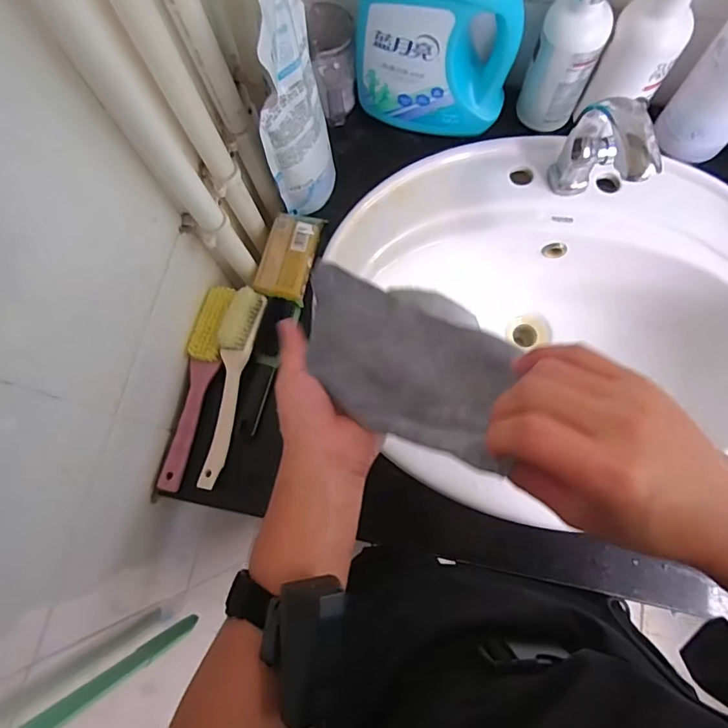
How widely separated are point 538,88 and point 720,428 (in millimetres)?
431

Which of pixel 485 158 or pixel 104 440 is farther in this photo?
pixel 485 158

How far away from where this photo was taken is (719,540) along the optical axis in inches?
8.60

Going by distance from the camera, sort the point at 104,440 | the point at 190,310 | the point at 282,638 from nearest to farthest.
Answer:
the point at 282,638 → the point at 104,440 → the point at 190,310

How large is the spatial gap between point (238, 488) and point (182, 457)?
2.72 inches

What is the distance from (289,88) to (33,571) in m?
0.452

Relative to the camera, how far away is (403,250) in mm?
580

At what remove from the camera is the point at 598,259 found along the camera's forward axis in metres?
0.603

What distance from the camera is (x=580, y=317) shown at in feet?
2.076

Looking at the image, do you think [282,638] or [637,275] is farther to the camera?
[637,275]

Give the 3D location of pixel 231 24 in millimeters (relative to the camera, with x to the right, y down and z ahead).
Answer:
(-127, -324, 453)

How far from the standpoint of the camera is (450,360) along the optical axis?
12.51 inches

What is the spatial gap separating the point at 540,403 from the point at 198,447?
39.1cm

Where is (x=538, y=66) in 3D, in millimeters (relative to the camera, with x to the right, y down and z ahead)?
(195, -333, 531)

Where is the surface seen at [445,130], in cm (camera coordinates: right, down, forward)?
(10.1, -28.9, 58.6)

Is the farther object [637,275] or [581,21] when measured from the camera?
[637,275]

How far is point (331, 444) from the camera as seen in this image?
329 millimetres

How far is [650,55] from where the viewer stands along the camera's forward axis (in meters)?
0.480

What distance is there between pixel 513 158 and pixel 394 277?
0.198m

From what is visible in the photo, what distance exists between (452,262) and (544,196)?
0.133 metres

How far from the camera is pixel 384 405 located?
0.335m

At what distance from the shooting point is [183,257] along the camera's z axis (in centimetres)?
48.0

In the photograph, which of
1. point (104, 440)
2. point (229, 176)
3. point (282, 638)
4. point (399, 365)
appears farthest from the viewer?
point (229, 176)
